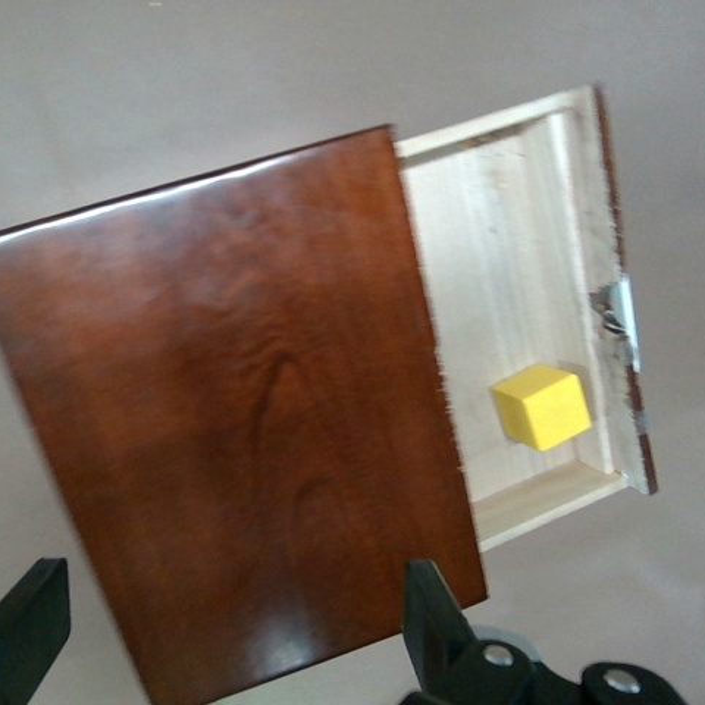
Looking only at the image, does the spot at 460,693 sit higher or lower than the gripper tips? In the image, the spot at 460,693 appears lower than the gripper tips.
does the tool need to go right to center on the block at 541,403 yes
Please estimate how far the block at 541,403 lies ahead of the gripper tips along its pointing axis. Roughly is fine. The block at 541,403 is 0.29 meters ahead.
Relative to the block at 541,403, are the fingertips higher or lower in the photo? In the photo, the fingertips appear lower than the block at 541,403.
